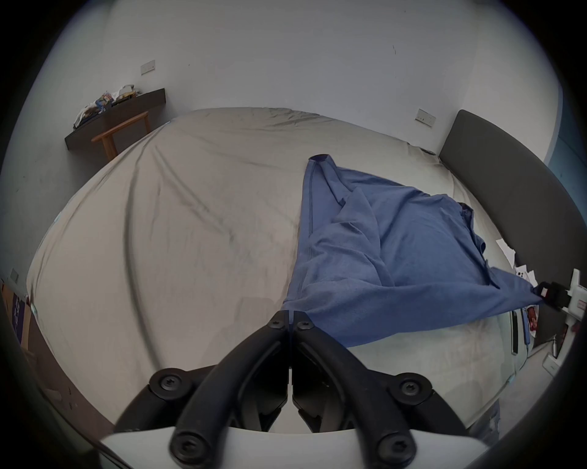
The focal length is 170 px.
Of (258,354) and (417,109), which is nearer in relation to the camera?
(258,354)

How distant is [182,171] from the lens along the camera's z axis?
38.8 centimetres

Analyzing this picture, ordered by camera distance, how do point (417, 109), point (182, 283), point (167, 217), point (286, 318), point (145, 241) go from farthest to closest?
point (417, 109), point (167, 217), point (145, 241), point (182, 283), point (286, 318)

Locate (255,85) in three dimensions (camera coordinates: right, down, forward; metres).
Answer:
(-0.254, -1.003, 0.856)

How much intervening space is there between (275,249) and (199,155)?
1.361 ft

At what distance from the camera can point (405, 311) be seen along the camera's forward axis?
16.5cm

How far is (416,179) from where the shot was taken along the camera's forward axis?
1.846 ft

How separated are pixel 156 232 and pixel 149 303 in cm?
13.5

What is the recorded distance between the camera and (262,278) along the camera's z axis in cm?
23.6

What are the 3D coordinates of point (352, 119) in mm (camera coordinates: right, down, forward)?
(403, -806, 992)

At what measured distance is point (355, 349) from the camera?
186mm

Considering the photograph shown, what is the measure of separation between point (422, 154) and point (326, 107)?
73.1cm

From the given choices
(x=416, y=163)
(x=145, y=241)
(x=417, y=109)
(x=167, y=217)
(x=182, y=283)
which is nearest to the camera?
(x=182, y=283)

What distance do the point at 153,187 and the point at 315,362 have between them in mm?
489

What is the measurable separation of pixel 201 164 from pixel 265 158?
0.185 metres

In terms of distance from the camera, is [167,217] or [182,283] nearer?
[182,283]

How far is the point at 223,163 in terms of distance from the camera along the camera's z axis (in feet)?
1.395

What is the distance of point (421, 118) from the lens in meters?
0.860

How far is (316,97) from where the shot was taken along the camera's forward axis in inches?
35.73

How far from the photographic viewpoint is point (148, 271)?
208 millimetres

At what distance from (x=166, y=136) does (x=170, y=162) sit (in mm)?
359

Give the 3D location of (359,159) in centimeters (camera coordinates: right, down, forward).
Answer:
(23.6, -27.3, 56.2)

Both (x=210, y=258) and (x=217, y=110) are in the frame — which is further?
(x=217, y=110)
